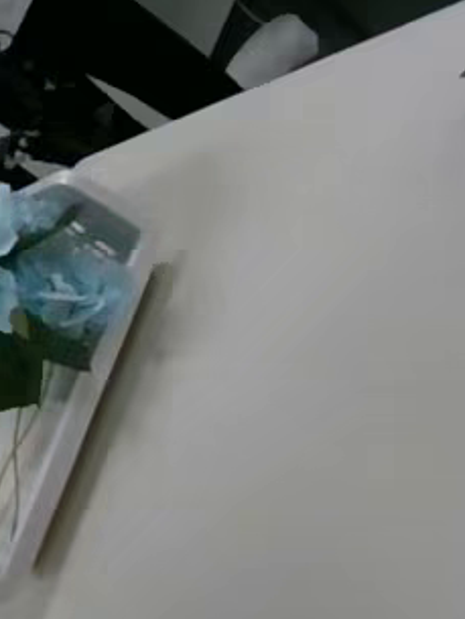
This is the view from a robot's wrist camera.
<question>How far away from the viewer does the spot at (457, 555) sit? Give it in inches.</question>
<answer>14.3 inches</answer>
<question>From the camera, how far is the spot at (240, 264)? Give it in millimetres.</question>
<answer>635 millimetres</answer>
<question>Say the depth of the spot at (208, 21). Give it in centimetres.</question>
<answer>282.5 centimetres</answer>
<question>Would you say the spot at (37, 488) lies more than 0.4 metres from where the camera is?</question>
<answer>yep</answer>
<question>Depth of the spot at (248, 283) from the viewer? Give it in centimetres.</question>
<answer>61.5 centimetres</answer>
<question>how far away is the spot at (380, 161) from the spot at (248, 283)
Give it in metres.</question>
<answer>0.132 metres</answer>
